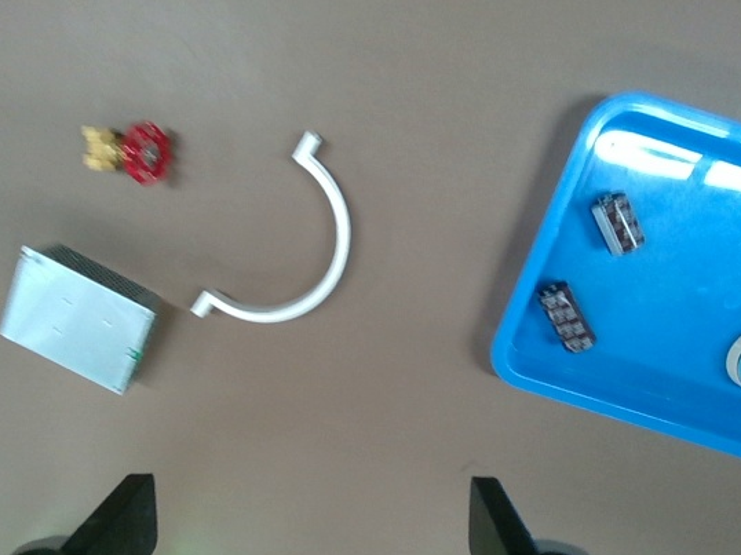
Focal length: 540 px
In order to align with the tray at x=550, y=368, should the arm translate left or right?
right

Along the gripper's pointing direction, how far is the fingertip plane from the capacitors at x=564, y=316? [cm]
30.5

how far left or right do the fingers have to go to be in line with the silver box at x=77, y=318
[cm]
24.1 left

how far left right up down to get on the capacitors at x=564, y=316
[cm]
20.0 right, then 2.5 up

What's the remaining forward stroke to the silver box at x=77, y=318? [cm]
33.5

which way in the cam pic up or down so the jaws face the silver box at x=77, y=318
up

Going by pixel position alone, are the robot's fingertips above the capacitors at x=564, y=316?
no

